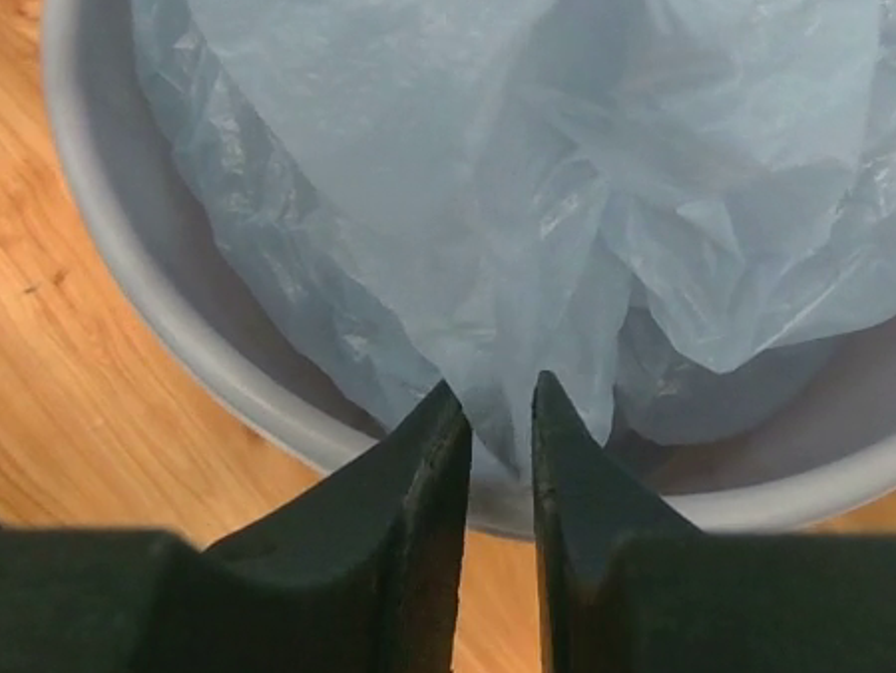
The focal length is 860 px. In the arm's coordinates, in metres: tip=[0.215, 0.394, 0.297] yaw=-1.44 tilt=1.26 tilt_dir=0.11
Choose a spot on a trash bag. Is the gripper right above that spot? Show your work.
Trash bag: pixel (614, 102)
Where the gripper would land: (499, 394)
Offset right in the image ~ 0.019 m
Offset up in the image ~ 0.046 m
Image right, in the arm's axes = (cos(yaw), sin(yaw)) = (cos(-1.44), sin(-1.44)) = (0.130, -0.991)
Image up, in the arm's axes = (-sin(yaw), cos(yaw)) = (0.991, 0.130)
Move = offset right * image right + offset up * image up = 0.019 * (0.130, -0.991) + 0.046 * (0.991, 0.130) = (0.048, -0.013) m
New position = tip + move = (0.215, 0.394) + (0.048, -0.013) = (0.263, 0.381) m
Distance to move = sqrt(0.048**2 + (-0.013)**2) = 0.050 m
Lined up (within 0.02 m)? 0.050 >= 0.02, so no
